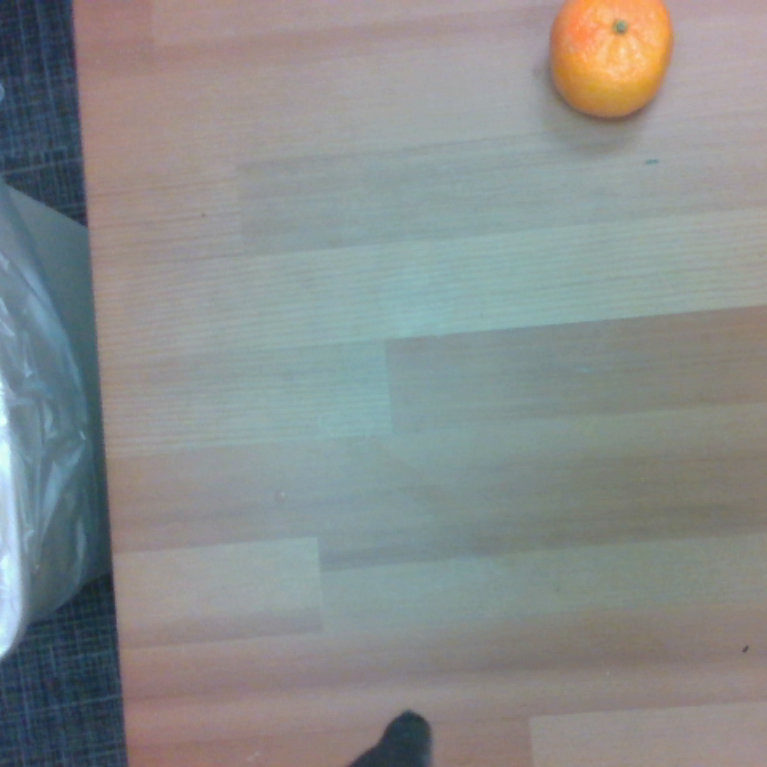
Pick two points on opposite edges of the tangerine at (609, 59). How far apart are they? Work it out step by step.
Physical span ≈ 4.8 cm
Edges: (552, 59), (670, 59)
Span in pixels = 670 - 552 = 118 px
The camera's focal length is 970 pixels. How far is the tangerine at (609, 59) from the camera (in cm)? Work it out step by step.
Distance from the camera = focal length · physical span / span in pixels = 970 · 4.8 / 118 = 39.5 cm
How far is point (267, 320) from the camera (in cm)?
41.9
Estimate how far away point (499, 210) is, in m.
0.419
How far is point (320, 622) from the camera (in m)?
0.411
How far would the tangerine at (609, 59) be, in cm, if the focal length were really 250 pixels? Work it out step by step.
Distance from the camera = focal length · physical span / span in pixels = 250 · 4.8 / 118 = 10.2 cm
